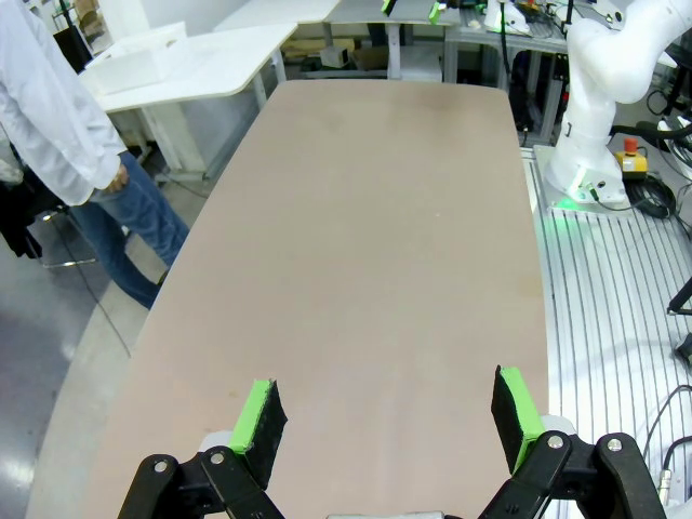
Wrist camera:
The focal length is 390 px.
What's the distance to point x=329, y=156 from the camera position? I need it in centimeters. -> 76.8 centimeters.
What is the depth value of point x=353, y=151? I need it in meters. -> 0.770 meters.
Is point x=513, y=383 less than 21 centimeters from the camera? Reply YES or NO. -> YES.
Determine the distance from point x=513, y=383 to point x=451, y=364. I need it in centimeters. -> 39.7 centimeters.
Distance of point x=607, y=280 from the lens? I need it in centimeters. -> 68.4 centimeters.
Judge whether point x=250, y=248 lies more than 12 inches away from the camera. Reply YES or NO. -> YES.
